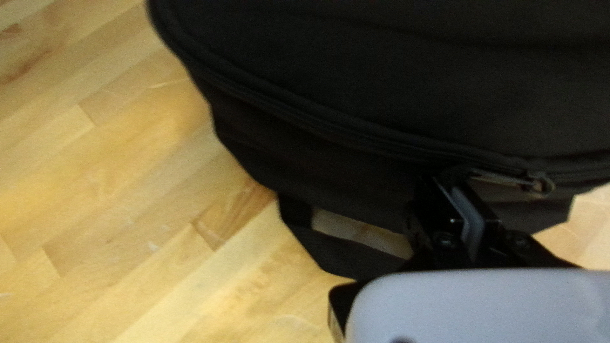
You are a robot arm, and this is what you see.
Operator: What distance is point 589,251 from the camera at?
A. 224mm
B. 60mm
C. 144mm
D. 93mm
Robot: A.
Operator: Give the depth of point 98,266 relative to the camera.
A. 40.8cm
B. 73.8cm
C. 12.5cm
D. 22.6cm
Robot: D.
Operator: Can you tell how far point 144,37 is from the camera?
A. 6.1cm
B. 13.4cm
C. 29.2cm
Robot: C.
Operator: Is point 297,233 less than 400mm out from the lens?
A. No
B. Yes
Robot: B.
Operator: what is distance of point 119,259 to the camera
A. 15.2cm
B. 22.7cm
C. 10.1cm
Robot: B.
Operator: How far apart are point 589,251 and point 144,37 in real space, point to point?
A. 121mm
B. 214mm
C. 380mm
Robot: C.
